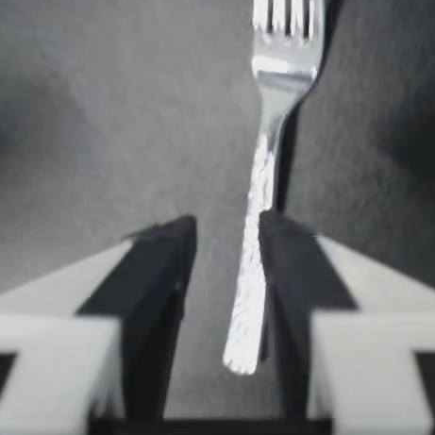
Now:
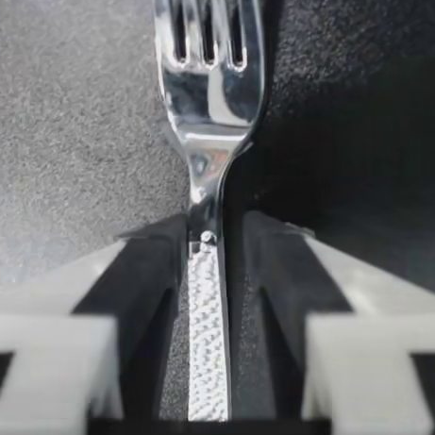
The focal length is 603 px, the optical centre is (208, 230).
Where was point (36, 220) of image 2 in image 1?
[127, 146]
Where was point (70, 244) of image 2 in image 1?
[148, 164]
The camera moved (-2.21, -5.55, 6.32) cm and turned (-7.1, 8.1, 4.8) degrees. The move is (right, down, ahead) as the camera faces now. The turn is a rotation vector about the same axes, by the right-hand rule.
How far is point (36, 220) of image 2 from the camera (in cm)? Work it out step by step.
Match in image 1: (127, 146)
Lens distortion: small
Without the rotation = (127, 146) rotated by (7.1, -8.1, -4.8) degrees = (24, 75)
Parallax in y = 75 - 220 = -145 px
Pixels from centre = 75 - 230 = -155 px
Depth = (focal length * move down - pixels from centre * move ahead) / parallax = (603 * (-5.55) - (-155) * 6.32) / (-145) = (-3346.65 - (-979.6)) / (-145) = -2367.05 / (-145) = 16.3 cm
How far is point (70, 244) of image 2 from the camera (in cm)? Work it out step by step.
Match in image 1: (148, 164)
Lens distortion: small
Without the rotation = (148, 164) rotated by (7.1, -8.1, -4.8) degrees = (49, 93)
Parallax in y = 93 - 244 = -151 px
Pixels from centre = 93 - 230 = -137 px
Depth = (focal length * move down - pixels from centre * move ahead) / parallax = (603 * (-5.55) - (-137) * 6.32) / (-151) = (-3346.65 - (-865.84)) / (-151) = -2480.81 / (-151) = 16.4 cm
